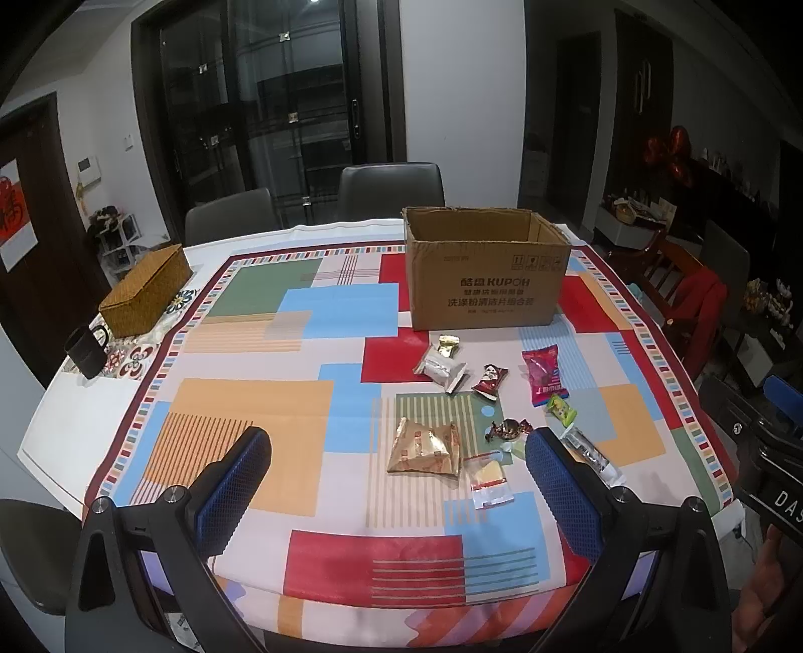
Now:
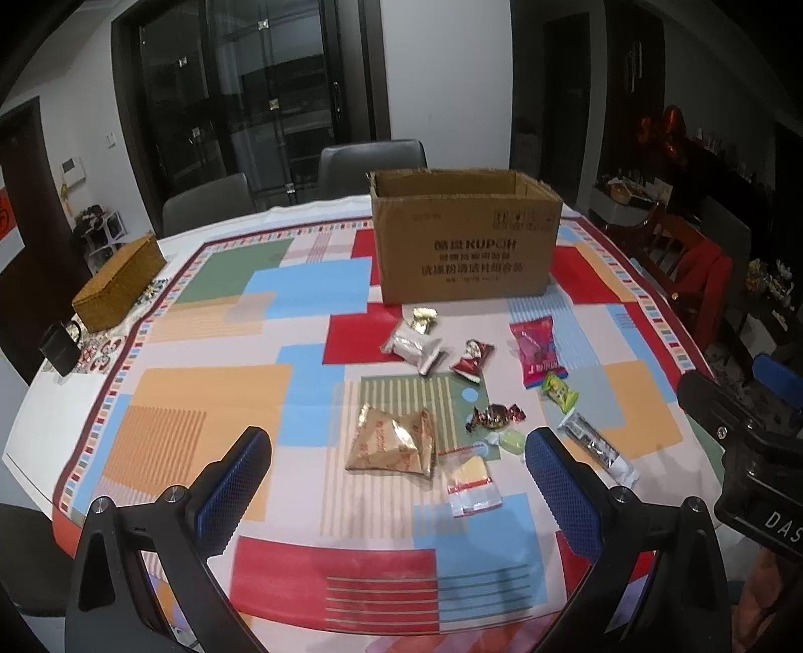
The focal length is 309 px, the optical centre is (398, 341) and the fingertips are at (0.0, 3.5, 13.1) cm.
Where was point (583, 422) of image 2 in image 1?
[581, 435]
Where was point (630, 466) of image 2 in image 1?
[618, 472]
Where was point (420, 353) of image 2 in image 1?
[447, 375]
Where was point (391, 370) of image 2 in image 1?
[422, 388]
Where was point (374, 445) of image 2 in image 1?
[413, 451]
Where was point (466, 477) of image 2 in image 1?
[485, 477]
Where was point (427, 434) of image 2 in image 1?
[455, 443]
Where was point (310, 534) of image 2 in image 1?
[356, 526]
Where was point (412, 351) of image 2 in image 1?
[440, 373]
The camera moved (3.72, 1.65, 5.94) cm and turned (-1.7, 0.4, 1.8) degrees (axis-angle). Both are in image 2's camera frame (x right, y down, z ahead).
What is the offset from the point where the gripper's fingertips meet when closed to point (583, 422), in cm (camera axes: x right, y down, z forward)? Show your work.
Match in image 1: (581, 435)
Lens distortion: too large to triangulate
Depth ≈ 25.9 cm
Right of the camera ≈ 18.4 cm
Down from the camera ≈ 8.0 cm
From the fingertips = (right, down, depth) - fingertips = (18.4, 8.0, 25.9) - (0.0, 3.5, 13.1) = (18.4, 4.5, 12.8) cm
Between the fingers? no
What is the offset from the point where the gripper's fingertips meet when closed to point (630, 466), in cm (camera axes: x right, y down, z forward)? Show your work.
Match in image 1: (618, 472)
Lens distortion: too large to triangulate
Depth ≈ 22.1 cm
Right of the camera ≈ 22.8 cm
Down from the camera ≈ 12.3 cm
From the fingertips = (right, down, depth) - fingertips = (22.8, 12.3, 22.1) - (0.0, 3.5, 13.1) = (22.8, 8.8, 9.0) cm
Between the fingers? no
